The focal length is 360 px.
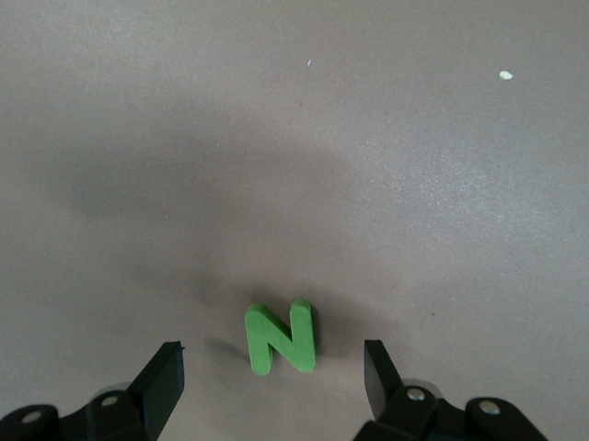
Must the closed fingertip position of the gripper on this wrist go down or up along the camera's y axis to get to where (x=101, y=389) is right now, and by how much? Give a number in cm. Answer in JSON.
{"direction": "down", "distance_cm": 2.4}

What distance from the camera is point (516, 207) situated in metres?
0.155

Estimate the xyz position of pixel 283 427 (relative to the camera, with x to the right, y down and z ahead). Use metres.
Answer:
(-0.006, 0.102, 0.175)

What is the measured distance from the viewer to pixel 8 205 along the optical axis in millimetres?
166

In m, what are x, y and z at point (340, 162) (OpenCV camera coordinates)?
(0.019, -0.026, 0.156)

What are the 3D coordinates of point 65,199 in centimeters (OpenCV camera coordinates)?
(-10.7, -1.0, 16.4)

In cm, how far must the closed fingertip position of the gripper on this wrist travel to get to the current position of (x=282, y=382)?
2.0

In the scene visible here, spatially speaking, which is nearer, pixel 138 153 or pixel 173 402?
pixel 173 402

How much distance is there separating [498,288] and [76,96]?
0.208 meters

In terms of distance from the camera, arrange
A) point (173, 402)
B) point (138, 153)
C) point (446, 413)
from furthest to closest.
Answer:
point (138, 153) > point (173, 402) > point (446, 413)

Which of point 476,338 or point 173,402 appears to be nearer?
point 173,402

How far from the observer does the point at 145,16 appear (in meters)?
0.152

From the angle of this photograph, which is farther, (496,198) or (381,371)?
(496,198)

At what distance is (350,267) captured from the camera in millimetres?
162

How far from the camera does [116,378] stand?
6.90 inches

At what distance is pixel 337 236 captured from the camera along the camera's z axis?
0.527ft

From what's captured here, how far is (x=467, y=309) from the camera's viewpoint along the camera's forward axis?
0.533 ft

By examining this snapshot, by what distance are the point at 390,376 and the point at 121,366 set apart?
0.430 ft

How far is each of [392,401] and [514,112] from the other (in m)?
0.127

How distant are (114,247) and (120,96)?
0.069 m

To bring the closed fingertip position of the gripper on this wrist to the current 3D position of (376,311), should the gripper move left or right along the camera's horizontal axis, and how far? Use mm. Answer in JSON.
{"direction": "right", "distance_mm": 48}

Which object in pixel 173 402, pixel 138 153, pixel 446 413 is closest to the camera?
pixel 446 413

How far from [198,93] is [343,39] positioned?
66 millimetres

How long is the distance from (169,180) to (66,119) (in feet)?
0.176

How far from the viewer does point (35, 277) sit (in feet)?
0.557

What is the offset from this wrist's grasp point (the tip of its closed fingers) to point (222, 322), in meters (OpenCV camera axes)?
(-0.024, -0.012, 0.005)

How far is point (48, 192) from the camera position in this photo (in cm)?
16.4
